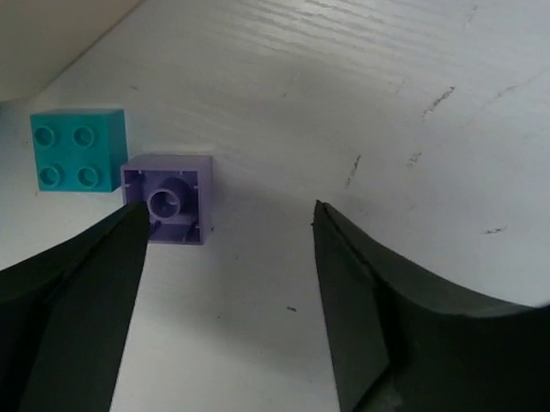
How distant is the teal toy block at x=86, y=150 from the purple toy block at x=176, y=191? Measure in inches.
1.5

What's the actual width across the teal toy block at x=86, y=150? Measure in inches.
1.4

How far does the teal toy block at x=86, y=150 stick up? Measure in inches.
0.9

